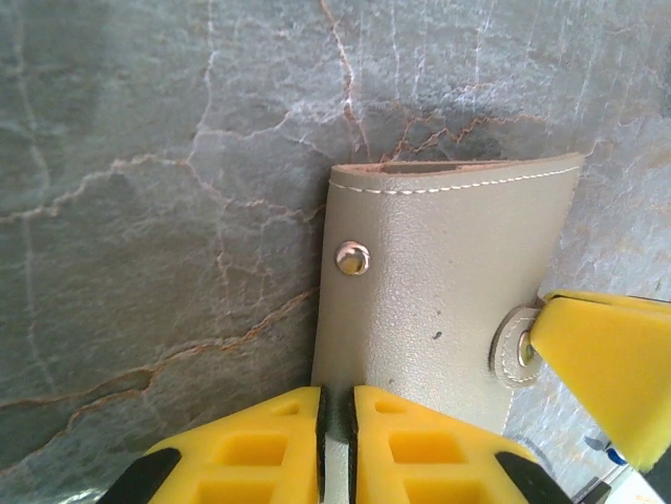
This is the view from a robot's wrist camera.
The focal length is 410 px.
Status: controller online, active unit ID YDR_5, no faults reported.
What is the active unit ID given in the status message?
YDR_5
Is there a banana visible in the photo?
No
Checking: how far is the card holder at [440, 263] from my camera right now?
3.3 inches or so.
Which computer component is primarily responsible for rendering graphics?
The graphics processing unit (GPU)
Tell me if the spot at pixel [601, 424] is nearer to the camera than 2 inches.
nope
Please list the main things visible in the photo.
A leather case, yellow gripper parts, a veined stone-like surface
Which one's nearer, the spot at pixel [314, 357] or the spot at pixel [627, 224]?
The nearer one is the spot at pixel [314, 357].
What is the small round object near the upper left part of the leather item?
A shiny metal stud
